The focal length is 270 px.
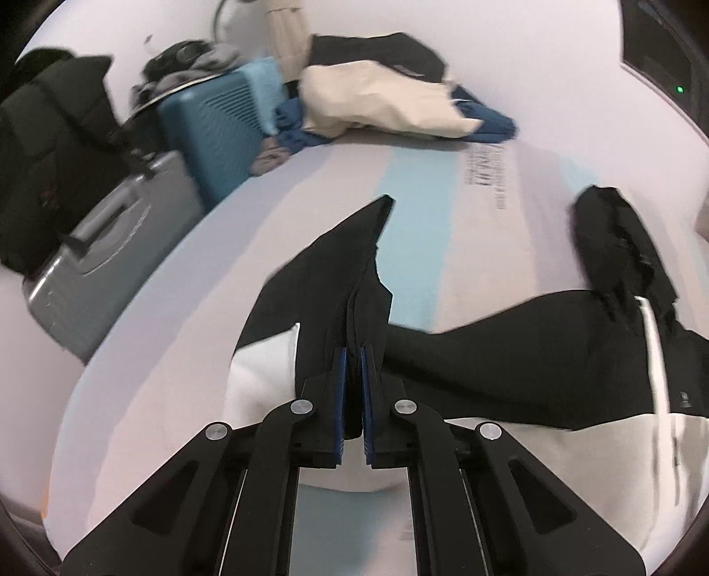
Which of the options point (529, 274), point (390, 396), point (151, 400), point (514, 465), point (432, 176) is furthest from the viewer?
point (432, 176)

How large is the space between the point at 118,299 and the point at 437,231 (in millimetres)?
557

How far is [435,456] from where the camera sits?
55 millimetres

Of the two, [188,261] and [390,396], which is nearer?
[390,396]

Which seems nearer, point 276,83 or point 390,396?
point 390,396

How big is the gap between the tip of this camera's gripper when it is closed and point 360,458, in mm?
127

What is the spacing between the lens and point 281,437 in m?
0.062

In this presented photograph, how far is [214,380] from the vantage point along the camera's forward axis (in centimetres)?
25.4

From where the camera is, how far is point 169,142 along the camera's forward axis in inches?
16.24

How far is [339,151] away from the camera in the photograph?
0.565 meters

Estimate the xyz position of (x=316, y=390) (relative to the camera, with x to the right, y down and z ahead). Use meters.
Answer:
(-0.012, 0.033, 0.087)

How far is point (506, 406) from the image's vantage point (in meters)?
0.202

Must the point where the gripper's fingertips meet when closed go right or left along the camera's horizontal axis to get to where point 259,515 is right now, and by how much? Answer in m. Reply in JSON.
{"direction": "left", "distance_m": 0.019}

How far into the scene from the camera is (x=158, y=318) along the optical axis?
1.017 feet

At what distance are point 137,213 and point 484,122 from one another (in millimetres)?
771

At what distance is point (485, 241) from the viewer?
0.374 meters

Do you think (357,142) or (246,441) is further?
(357,142)

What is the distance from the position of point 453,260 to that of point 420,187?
185 millimetres

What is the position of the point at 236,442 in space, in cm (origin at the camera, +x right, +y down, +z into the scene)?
(-3.4, 4.3, 6.5)

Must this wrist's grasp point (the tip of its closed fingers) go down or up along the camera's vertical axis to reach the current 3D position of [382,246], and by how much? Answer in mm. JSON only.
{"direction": "up", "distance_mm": 98}

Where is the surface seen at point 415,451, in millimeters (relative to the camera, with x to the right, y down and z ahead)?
(16, 42, 62)

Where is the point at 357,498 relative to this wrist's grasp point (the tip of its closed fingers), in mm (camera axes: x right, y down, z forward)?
(4, 137, 49)

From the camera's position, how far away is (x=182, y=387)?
24.6 centimetres

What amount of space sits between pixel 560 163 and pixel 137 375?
98.3cm

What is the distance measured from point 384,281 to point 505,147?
0.528 meters

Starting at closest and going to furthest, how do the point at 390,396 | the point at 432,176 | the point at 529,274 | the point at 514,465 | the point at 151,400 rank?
the point at 514,465
the point at 390,396
the point at 151,400
the point at 529,274
the point at 432,176

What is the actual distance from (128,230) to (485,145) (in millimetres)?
774
